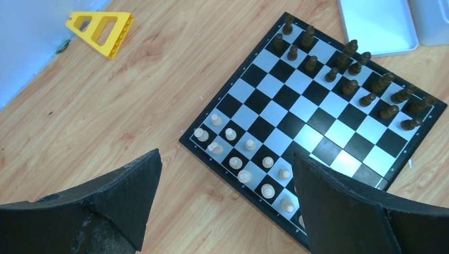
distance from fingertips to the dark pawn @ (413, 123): 0.297 m
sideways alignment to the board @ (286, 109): right: 0.089 m
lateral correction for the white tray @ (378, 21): right
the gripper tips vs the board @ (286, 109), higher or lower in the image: lower
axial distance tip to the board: 0.165 m
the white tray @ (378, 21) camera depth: 0.377 m
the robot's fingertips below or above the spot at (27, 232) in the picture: above
